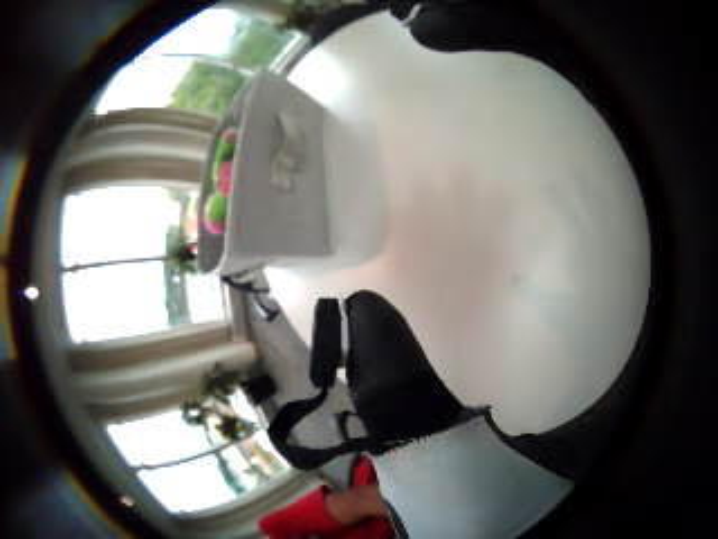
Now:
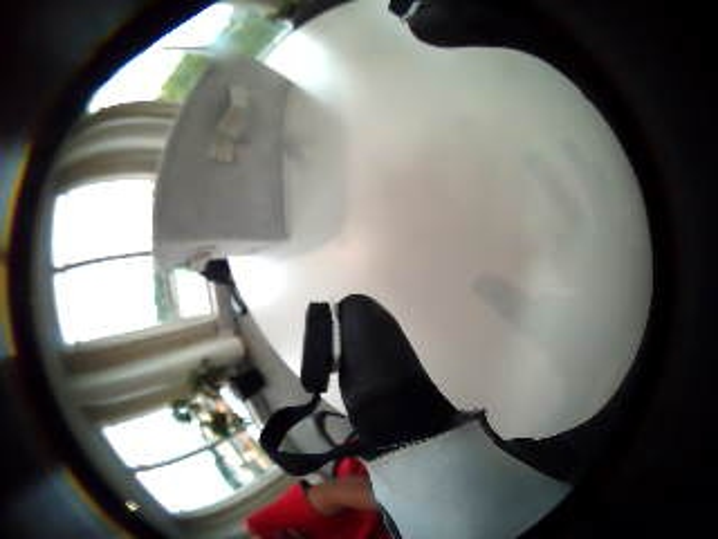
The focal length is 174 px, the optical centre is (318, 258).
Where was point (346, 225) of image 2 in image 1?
[387, 247]
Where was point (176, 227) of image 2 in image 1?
[247, 246]
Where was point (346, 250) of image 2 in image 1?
[386, 266]
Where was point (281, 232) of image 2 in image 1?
[328, 249]
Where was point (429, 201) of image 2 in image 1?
[451, 231]
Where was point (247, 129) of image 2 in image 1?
[299, 158]
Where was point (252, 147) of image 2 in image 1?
[304, 175]
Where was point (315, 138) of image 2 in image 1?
[358, 171]
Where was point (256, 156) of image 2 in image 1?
[308, 183]
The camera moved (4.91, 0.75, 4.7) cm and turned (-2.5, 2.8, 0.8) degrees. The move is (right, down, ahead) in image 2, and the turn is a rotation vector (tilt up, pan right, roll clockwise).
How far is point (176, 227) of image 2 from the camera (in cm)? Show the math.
Same point in image 1: (247, 246)
Lens distortion: too large to triangulate
Depth by eye ≈ 13.1 cm
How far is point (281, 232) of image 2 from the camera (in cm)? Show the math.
Same point in image 1: (328, 249)
Lens distortion: small
Corrected for the turn = (328, 249) rotated by (2.5, -2.8, -0.8) degrees = (319, 241)
Disparity in x = 319 − 281 = 38 px
Pixels from centre = 319 − 318 = 1 px
Depth = (focal length × move right − pixels from centre × move ahead) / disparity = (174 × 4.91 − 1 × 4.7) / 38 = (854.34 − 4.7) / 38 = 849.64 / 38 = 22.4 cm
